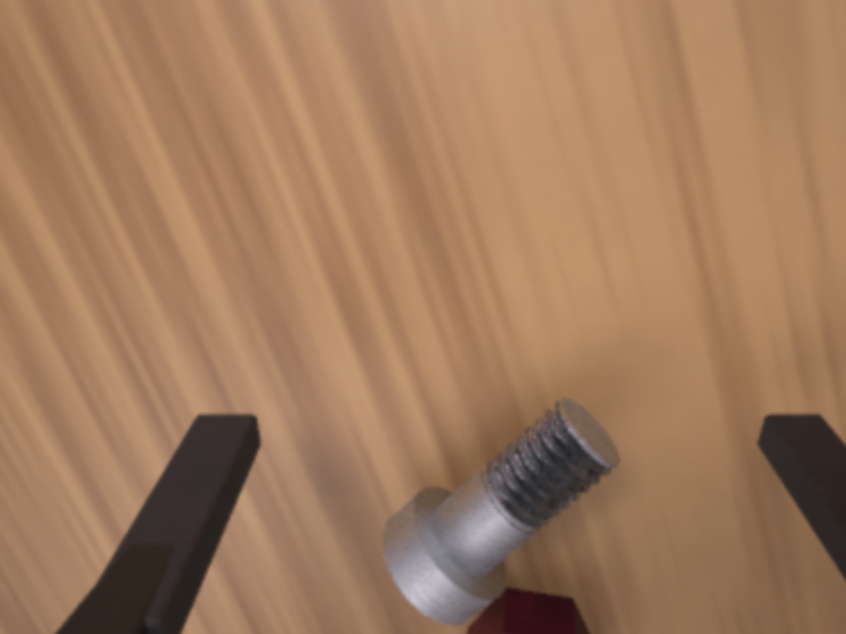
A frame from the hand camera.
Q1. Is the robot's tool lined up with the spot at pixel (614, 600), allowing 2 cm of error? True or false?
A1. false

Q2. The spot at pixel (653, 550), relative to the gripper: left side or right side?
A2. right

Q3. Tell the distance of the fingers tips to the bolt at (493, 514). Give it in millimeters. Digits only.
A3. 17

